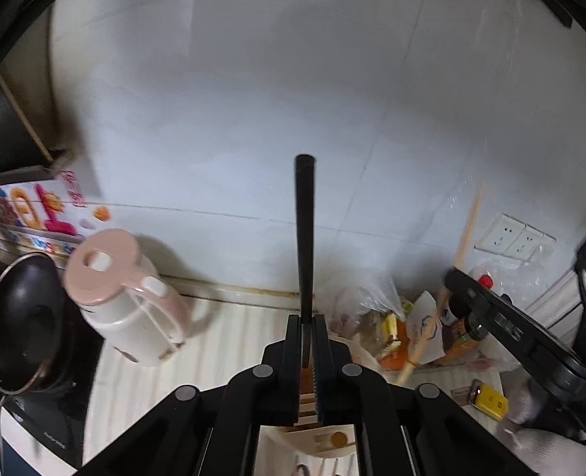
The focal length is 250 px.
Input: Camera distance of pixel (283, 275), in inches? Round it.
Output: 18 in
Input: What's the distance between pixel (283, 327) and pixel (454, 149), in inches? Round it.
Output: 17 in
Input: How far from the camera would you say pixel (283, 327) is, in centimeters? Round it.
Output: 49 cm
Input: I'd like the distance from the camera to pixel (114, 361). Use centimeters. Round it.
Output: 36 cm
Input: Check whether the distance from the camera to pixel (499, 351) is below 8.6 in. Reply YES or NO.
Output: NO
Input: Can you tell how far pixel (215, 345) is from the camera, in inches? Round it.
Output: 17 in
